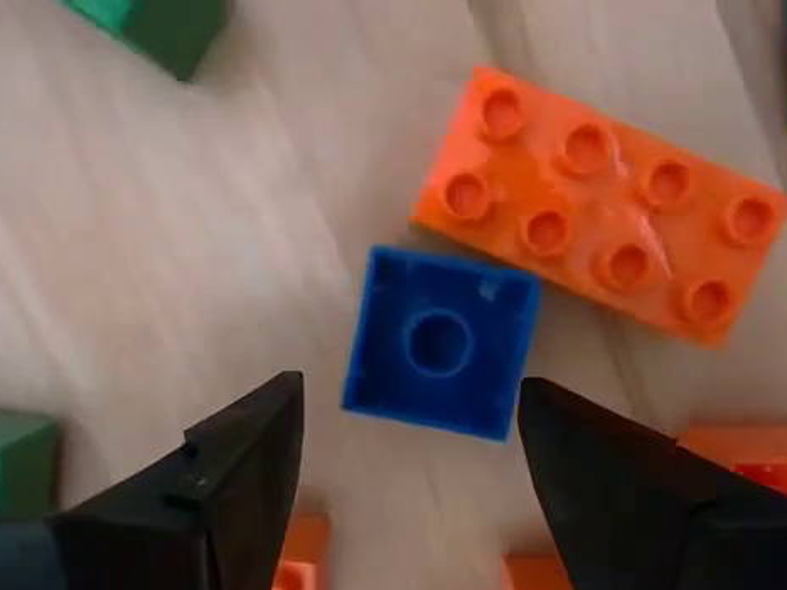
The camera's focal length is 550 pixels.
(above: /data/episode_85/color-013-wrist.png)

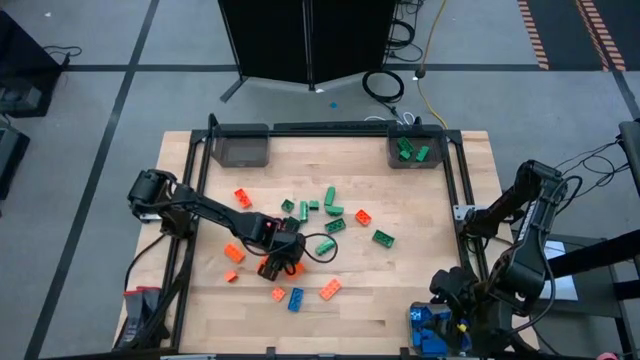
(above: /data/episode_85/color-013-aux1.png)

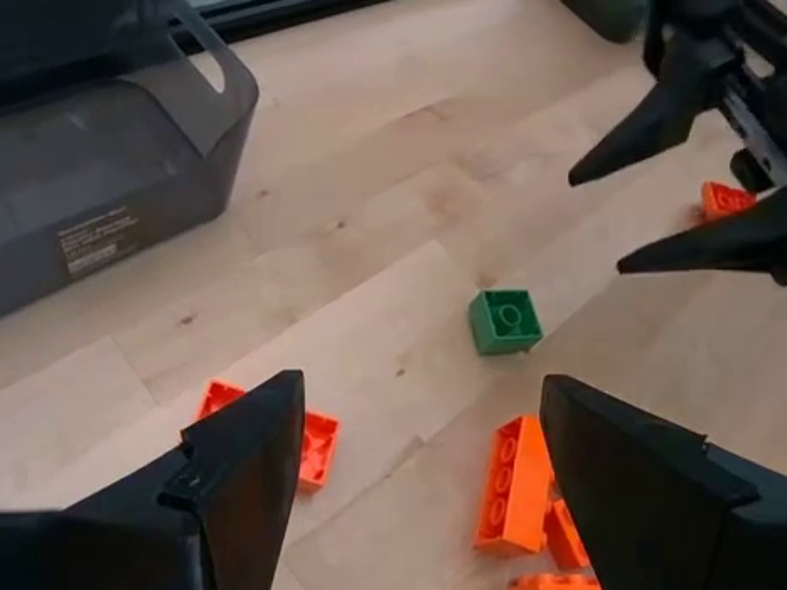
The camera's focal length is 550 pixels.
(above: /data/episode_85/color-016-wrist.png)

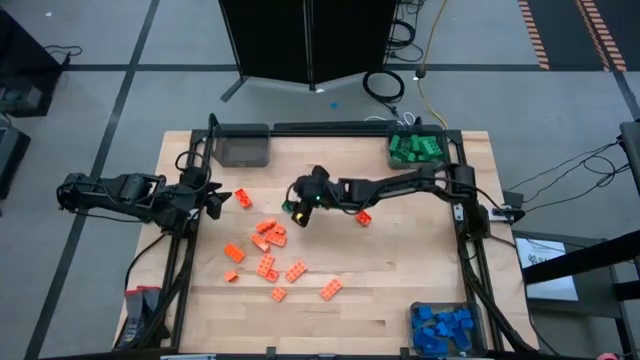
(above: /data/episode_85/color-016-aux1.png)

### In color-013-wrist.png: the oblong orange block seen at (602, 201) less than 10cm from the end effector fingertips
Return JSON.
{"answer": true}

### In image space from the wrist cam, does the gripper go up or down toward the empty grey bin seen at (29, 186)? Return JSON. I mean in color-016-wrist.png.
{"answer": "up"}

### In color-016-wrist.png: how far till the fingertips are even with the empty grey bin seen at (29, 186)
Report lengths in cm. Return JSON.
{"answer_cm": 21.2}

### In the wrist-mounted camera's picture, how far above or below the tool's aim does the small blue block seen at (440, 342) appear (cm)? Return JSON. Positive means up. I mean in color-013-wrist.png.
{"up_cm": 1.3}

